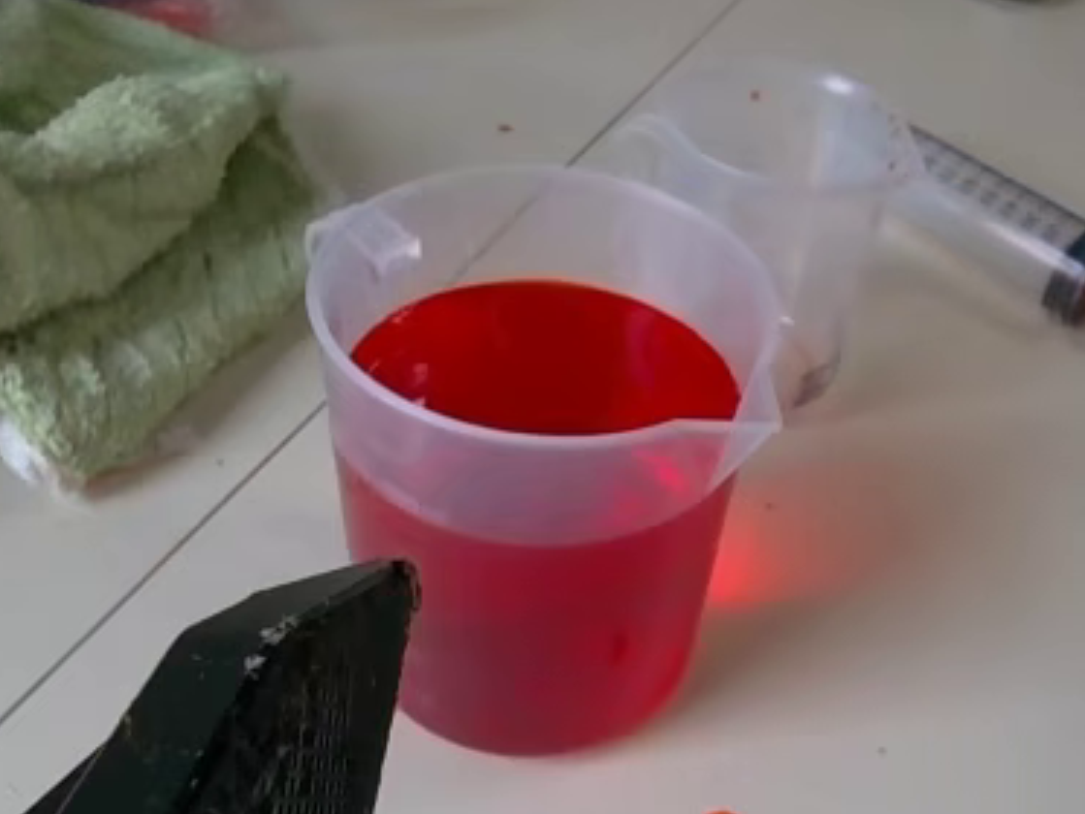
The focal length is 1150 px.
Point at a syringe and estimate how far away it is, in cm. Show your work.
Pixel: (996, 219)
Opposite edges: (1019, 277), (1060, 204)
Size in pixels = √((1060 − 1019)² + (277 − 204)²) = 84 px
Real size ≈ 3.3 cm
Depth = focal length × real size / size in pixels = 1150 × 3.3 / 84 = 45.2 cm
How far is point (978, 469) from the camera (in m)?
0.369
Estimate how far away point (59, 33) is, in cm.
41.2
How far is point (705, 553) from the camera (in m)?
0.257
